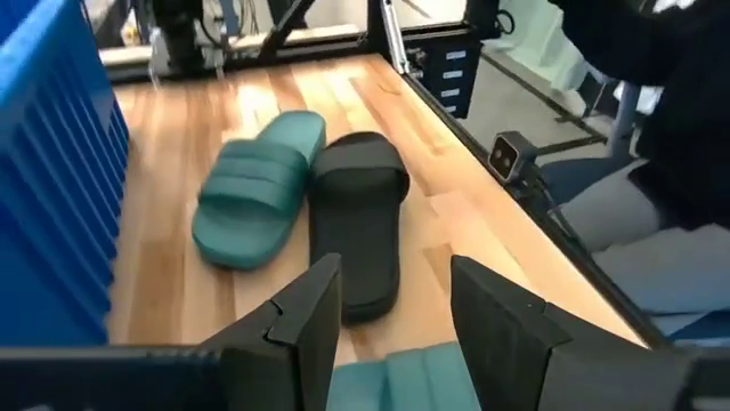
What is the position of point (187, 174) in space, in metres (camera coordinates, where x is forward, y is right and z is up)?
(0.461, -0.226, 0.044)

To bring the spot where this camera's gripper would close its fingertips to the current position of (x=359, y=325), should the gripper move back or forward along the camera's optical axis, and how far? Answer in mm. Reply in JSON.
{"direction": "forward", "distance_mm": 201}

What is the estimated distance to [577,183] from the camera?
0.874 meters

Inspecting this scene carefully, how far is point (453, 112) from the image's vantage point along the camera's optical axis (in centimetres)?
89.5

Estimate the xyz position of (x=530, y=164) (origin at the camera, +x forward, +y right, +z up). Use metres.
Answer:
(0.409, 0.181, 0.049)

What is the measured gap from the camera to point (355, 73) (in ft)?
2.223

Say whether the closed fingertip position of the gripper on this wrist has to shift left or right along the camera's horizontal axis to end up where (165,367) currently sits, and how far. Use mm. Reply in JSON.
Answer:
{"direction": "left", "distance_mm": 29}

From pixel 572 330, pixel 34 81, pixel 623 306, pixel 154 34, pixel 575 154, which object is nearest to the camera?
pixel 572 330

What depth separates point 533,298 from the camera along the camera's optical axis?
77 mm

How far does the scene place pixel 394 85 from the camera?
25.30 inches

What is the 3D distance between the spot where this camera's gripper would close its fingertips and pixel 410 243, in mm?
271

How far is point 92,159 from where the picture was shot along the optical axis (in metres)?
0.352

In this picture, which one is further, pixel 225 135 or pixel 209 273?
pixel 225 135

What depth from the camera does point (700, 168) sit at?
57.6 cm

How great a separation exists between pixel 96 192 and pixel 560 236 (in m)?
0.458

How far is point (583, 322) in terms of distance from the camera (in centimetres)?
6.7

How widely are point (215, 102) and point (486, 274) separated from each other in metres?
0.605

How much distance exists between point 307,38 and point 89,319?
25.83 inches

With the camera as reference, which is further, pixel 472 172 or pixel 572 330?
pixel 472 172

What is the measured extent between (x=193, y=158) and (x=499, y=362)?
1.619 ft

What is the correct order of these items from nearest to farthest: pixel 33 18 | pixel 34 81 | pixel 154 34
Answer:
1. pixel 34 81
2. pixel 33 18
3. pixel 154 34

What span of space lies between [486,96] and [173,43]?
2348mm

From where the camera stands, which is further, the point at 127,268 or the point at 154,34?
the point at 154,34

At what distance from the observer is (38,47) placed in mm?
242

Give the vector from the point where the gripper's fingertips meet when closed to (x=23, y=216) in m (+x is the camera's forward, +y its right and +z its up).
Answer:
(0.104, -0.211, 0.015)

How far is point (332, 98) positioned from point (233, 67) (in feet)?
0.732

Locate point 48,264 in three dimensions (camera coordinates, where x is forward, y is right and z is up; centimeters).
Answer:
(23.0, -20.1, -3.5)
